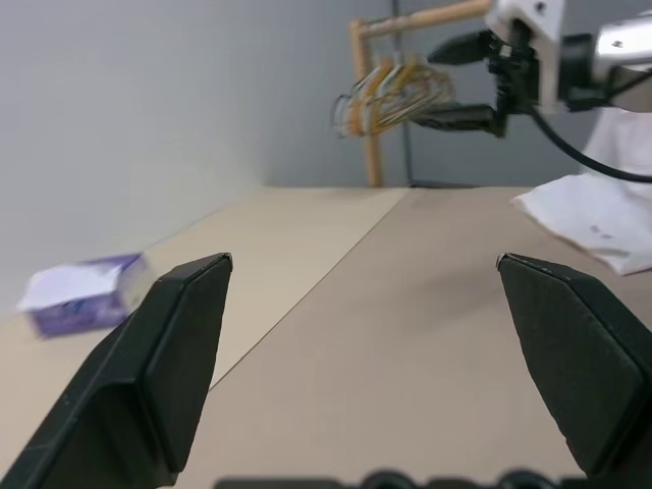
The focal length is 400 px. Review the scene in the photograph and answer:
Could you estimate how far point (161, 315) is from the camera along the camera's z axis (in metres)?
0.07

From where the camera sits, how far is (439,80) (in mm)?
811

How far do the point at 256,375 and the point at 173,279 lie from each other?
307 millimetres

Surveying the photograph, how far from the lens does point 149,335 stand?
0.211 ft

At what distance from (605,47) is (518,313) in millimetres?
295

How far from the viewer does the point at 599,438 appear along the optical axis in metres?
0.07

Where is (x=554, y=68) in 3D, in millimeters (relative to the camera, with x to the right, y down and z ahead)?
(170, -130, 297)

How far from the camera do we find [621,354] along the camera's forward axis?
0.06m

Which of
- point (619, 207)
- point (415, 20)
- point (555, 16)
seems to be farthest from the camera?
point (415, 20)

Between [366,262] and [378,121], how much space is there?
28.4 centimetres

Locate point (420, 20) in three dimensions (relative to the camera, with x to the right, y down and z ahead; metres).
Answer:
(0.163, -0.391, 0.701)

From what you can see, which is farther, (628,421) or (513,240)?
(513,240)

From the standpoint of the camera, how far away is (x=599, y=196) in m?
0.59

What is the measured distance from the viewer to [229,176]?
84.9 cm

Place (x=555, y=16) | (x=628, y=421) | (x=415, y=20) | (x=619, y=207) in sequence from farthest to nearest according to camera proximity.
(x=415, y=20), (x=619, y=207), (x=555, y=16), (x=628, y=421)

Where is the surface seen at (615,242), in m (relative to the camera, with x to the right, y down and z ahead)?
(0.342, 0.000, 0.471)

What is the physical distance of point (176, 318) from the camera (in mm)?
69

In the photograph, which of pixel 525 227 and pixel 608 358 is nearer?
pixel 608 358

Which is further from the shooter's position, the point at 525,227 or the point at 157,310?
the point at 525,227

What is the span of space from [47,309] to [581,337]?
1.769ft

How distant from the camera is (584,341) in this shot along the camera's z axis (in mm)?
71

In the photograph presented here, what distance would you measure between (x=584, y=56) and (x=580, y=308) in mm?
296

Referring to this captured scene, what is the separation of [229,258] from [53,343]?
0.49 m
